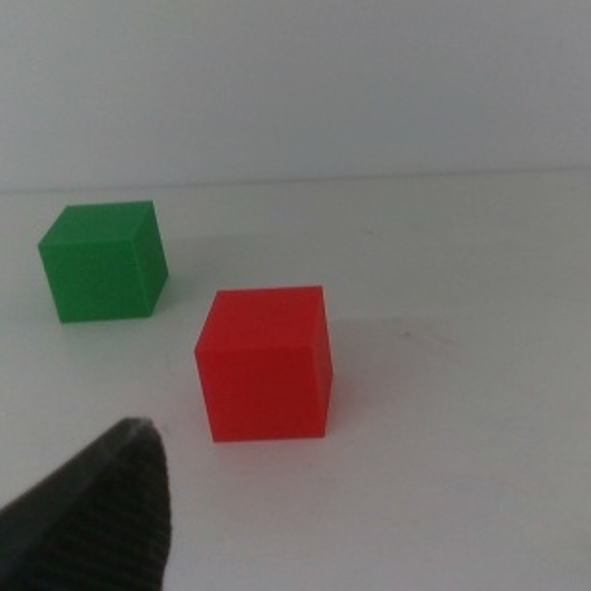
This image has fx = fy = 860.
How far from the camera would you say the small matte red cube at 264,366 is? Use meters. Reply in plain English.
Somewhere near 0.370m.

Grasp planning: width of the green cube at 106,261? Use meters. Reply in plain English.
roughly 0.069m

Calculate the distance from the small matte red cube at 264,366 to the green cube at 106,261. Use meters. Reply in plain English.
Somewhere around 0.151m.

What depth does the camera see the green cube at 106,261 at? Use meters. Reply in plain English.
It's roughly 0.474m from the lens.

